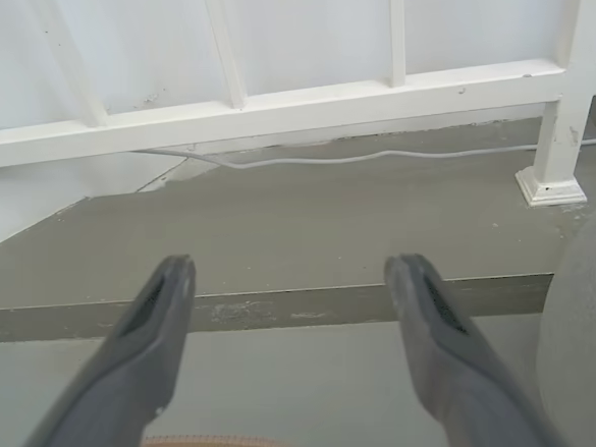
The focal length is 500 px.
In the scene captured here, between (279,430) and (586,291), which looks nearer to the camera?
(586,291)

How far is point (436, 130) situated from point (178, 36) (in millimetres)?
466

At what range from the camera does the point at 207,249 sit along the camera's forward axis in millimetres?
723

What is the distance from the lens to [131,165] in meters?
0.91

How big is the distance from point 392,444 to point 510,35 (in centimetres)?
65.5

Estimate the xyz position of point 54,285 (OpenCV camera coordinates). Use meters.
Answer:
(-0.357, 0.092, 0.717)

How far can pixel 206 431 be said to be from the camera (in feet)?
1.93

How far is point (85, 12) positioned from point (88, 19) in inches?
0.47

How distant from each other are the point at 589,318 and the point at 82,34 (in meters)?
0.77

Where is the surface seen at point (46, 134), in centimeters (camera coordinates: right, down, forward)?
(-34.5, -12.2, 67.0)

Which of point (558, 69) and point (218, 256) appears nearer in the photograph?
point (558, 69)

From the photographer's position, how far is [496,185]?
731 millimetres

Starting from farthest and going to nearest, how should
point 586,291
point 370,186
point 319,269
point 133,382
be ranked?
point 370,186, point 319,269, point 586,291, point 133,382

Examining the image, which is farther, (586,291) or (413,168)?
(413,168)

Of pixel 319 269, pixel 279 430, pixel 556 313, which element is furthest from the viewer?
pixel 319 269

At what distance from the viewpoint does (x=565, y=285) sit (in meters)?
0.41

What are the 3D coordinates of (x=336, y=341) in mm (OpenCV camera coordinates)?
(52, 155, 656)

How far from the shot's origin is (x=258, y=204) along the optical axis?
2.578 feet

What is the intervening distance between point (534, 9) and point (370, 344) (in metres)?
0.58

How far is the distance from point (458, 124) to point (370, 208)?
27.0 centimetres

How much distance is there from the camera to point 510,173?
747 mm

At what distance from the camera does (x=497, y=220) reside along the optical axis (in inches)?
26.67

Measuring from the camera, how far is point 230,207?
31.24 inches
